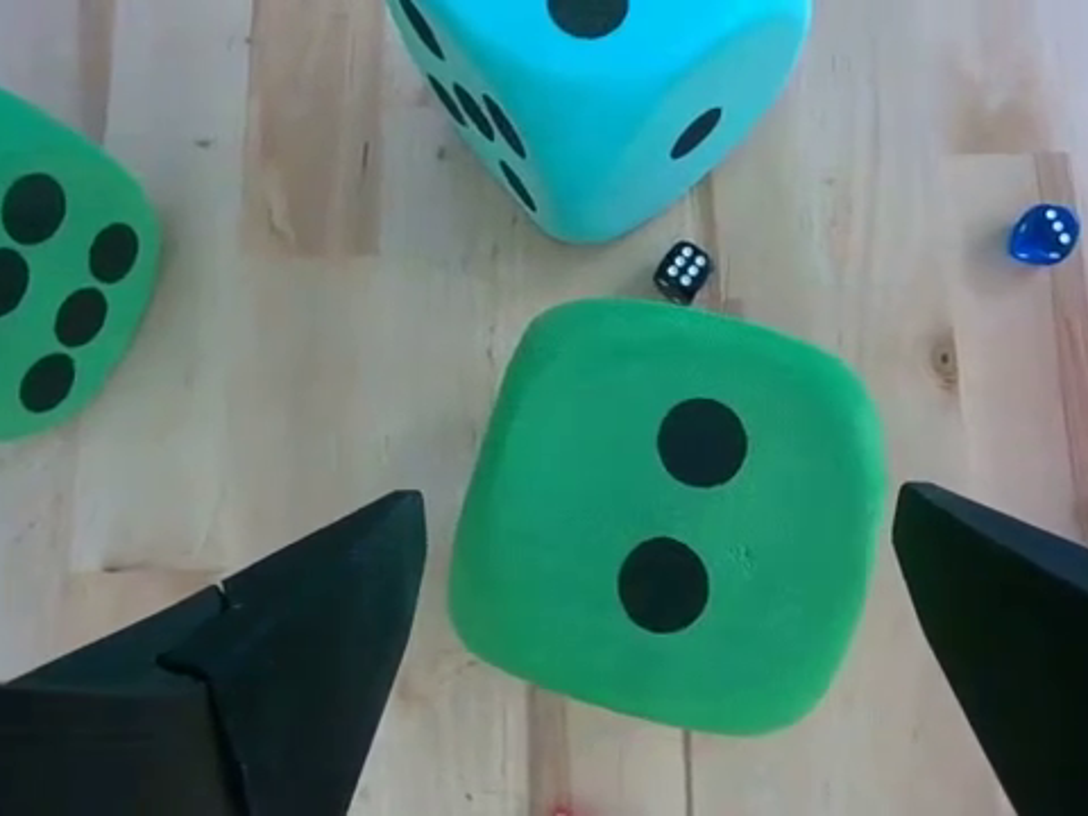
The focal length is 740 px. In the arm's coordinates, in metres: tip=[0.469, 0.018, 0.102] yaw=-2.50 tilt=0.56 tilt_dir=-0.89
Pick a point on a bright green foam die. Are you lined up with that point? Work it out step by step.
Bright green foam die: at (674, 508)
Spot straight below the gripper: (671, 536)
Error right in the picture ≈ 0.000 m
Error up in the picture ≈ 0.005 m
Picture right, in the arm's axes = (cos(yaw), sin(yaw)) = (cos(-2.50), sin(-2.50)) = (-0.801, -0.598)
Picture up, in the arm's axes = (-sin(yaw), cos(yaw)) = (0.598, -0.801)
Move = error right × picture right + error up × picture up = 0.000 × (-0.801, -0.598) + 0.005 × (0.598, -0.801) = (0.003, -0.004) m
Target = tip + move = (0.469, 0.018) + (0.003, -0.004) = (0.472, 0.014) m
Distance to move = √(0.003² + (-0.004)²) = 0.005 m
Lined up (within 0.02 m)? 0.005 < 0.02, so yes
